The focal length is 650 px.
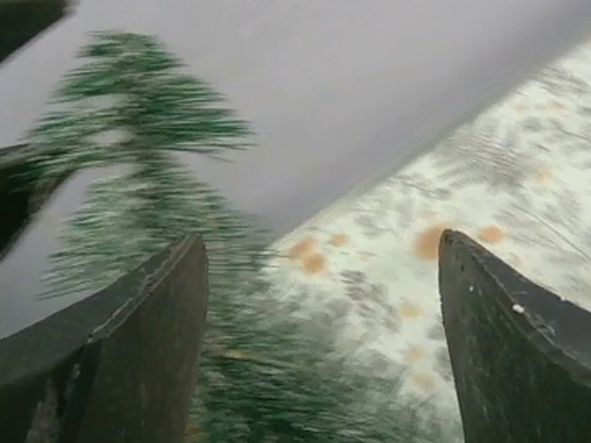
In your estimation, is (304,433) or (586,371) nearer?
(586,371)

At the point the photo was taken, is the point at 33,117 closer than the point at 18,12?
No

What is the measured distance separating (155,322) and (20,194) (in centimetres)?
17.8

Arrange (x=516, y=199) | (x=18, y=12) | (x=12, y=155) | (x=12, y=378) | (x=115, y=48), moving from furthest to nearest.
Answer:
(x=516, y=199), (x=18, y=12), (x=12, y=155), (x=115, y=48), (x=12, y=378)

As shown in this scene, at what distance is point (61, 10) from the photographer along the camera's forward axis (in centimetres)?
27.9

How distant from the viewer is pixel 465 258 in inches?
4.86

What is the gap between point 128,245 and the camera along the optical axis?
0.23 m

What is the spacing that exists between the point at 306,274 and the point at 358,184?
0.14 meters

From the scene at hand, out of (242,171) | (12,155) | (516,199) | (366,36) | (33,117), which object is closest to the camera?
(12,155)

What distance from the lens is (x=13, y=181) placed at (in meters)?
0.26

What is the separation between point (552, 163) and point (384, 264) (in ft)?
0.64

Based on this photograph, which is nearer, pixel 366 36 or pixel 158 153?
pixel 158 153

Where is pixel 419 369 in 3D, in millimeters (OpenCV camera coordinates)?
(106, 126, 557)

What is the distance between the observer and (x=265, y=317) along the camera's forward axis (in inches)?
10.04

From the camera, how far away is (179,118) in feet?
0.71

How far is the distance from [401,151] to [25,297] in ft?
1.59

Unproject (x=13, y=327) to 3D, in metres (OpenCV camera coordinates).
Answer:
(-0.341, 0.127, 0.808)

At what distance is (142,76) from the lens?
0.21m

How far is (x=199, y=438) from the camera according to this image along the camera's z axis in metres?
0.24

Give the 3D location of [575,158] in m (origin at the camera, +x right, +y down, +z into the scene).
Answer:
(0.270, -0.061, 0.605)

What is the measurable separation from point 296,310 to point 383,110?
268mm

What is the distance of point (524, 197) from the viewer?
60.9cm

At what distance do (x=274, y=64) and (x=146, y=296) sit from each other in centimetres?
62.4
